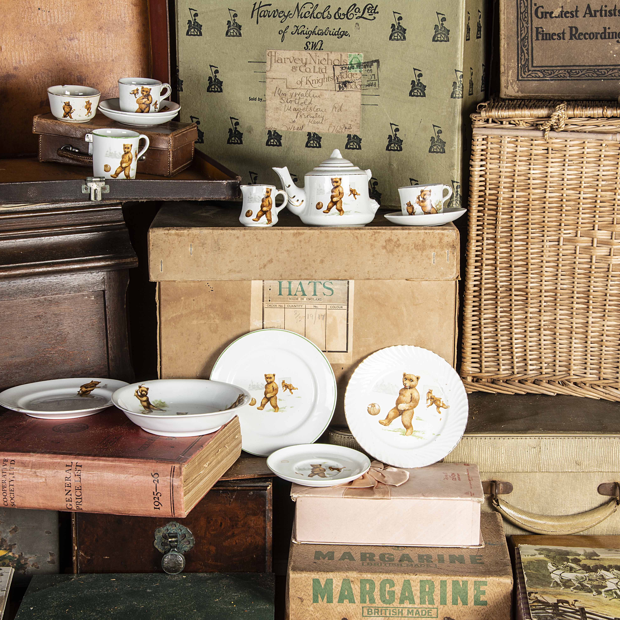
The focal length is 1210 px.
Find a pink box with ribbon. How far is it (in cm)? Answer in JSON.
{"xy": [394, 509], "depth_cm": 126.1}
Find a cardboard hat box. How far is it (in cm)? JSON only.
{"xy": [298, 287], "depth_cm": 133.8}
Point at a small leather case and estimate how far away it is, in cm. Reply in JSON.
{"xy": [77, 150], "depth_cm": 136.2}
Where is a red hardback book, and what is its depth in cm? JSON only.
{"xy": [85, 465], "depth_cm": 119.3}
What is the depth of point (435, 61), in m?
1.38
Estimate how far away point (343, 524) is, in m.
1.27
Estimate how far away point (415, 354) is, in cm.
134.5
